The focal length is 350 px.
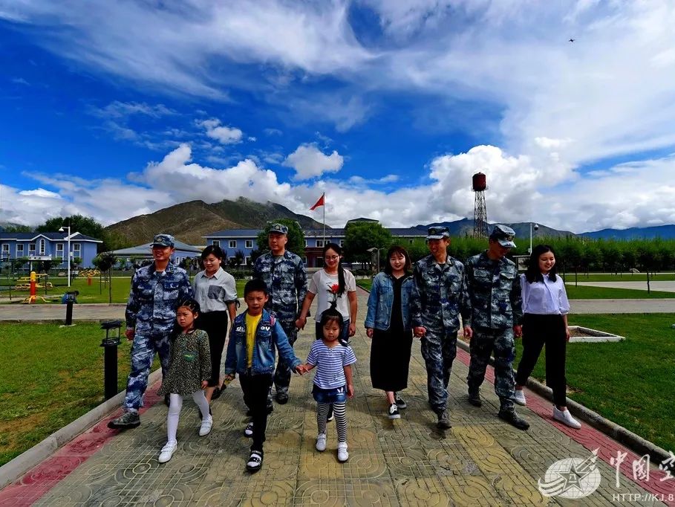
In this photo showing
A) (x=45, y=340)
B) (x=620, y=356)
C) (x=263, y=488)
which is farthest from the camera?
(x=45, y=340)

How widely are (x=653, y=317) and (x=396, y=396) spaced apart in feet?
36.6

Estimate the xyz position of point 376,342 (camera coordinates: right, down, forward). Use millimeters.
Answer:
(441, 1023, 4058)

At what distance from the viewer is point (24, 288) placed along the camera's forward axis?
2213 cm

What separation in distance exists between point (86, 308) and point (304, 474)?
14.8m

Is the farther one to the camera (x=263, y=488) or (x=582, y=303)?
(x=582, y=303)

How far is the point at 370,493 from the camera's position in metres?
2.67

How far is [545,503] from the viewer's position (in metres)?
2.60

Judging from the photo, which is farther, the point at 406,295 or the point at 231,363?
the point at 406,295

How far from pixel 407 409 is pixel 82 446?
3.43 metres

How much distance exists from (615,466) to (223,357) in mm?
6049

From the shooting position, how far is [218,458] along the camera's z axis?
3.14 metres

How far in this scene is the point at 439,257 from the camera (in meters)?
3.92

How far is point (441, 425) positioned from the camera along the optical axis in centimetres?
369

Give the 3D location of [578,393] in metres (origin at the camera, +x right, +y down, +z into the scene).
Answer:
(3.13, 1.82, 4.64)

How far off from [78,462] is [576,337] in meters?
9.06

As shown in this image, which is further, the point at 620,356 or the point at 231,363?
the point at 620,356

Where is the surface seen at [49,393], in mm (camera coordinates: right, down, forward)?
(-3986, 1939, 4809)

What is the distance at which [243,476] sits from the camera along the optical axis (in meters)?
2.87

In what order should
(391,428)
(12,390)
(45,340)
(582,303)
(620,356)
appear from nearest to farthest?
(391,428) → (12,390) → (620,356) → (45,340) → (582,303)

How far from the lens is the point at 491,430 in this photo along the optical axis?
12.2 feet

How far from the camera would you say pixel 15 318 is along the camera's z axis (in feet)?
36.6

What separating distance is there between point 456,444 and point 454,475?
52 cm
